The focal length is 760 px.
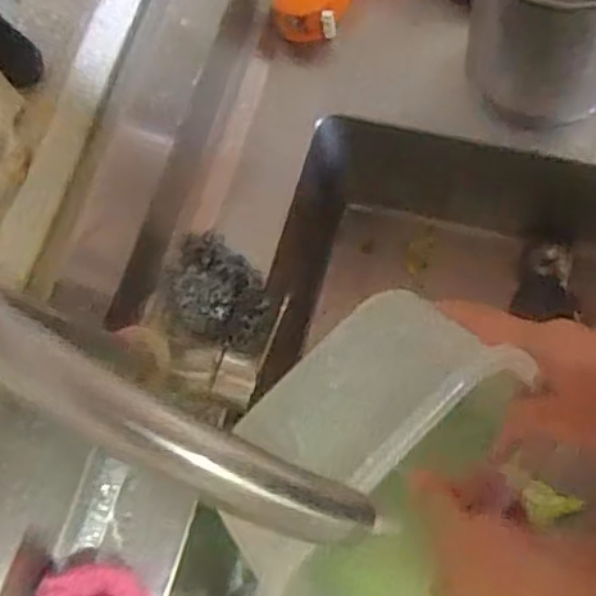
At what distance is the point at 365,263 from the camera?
2.708 feet

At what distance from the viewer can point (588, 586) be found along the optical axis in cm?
38.6

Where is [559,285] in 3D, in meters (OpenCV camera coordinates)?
(0.272, -0.014, 0.753)

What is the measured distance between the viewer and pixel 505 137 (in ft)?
2.084

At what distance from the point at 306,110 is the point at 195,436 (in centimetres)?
56.5

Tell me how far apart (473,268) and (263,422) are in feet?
1.487

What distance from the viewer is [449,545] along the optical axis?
1.444 ft

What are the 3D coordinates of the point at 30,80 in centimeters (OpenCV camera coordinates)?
(-17.1, -14.3, 52.9)

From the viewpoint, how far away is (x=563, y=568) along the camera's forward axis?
15.87 inches

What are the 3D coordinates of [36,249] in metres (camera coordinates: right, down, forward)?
(-0.169, -0.033, 0.537)

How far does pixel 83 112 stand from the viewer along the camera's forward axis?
548mm

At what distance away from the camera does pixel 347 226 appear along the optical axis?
0.816 metres

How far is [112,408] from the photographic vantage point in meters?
0.237

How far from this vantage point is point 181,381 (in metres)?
0.522
